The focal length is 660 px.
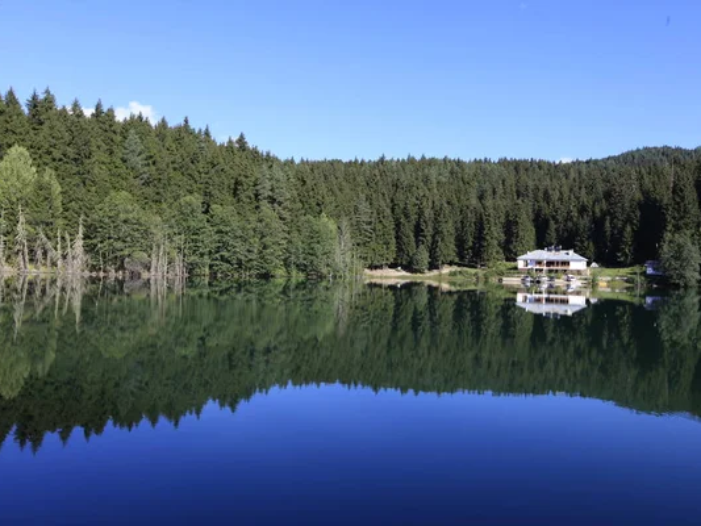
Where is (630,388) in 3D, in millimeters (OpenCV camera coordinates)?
(8743, 3921, 20517)

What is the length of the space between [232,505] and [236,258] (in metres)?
70.3

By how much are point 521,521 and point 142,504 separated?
5675mm

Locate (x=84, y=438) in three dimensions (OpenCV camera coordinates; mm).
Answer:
(-5311, 3512, 13225)

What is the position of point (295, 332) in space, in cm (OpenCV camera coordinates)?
(-257, 322, 3075)

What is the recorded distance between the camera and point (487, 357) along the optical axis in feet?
83.7

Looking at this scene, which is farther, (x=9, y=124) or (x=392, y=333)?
(x=9, y=124)

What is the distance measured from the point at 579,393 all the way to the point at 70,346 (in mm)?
17215

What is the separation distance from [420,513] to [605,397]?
11.3 meters

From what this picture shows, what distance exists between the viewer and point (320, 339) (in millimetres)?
28682

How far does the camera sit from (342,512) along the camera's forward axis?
9.87 m

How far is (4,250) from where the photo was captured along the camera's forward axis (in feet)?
225

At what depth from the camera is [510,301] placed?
56.0 meters

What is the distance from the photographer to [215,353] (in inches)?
951

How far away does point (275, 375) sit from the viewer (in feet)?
69.1

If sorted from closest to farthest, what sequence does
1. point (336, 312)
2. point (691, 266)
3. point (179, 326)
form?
1. point (179, 326)
2. point (336, 312)
3. point (691, 266)

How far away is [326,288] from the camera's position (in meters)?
67.3

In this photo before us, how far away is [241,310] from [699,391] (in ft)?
83.8

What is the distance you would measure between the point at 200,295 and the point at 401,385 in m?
33.4

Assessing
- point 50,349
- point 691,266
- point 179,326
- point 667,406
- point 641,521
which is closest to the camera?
point 641,521

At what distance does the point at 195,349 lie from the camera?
24.5 metres

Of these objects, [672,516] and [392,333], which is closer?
[672,516]

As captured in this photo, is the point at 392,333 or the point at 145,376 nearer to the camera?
the point at 145,376
